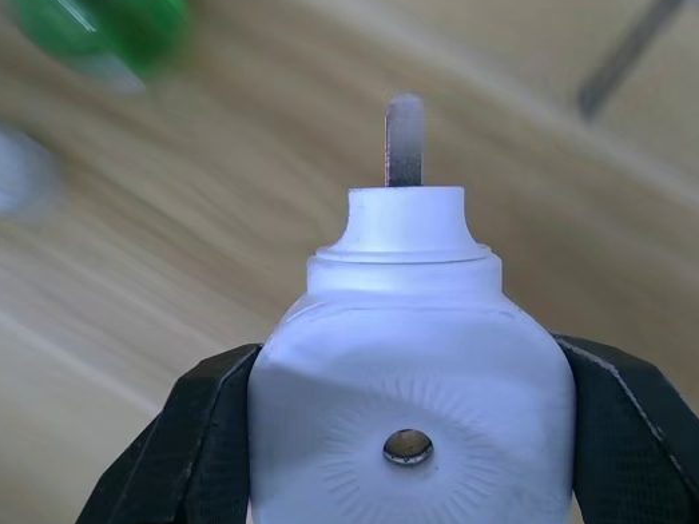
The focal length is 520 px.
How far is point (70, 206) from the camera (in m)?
0.183
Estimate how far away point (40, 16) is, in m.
0.138
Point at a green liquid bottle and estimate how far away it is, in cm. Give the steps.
Pixel: (114, 31)
Endpoints: (27, 36), (182, 36)
Apparent size = 182 − 27 = 155 px
Real size ≈ 4.2 cm
Distance from the camera = focal length × real size ÷ apparent size = 520 × 4.2 ÷ 155 = 14.1 cm
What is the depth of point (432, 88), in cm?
17.4
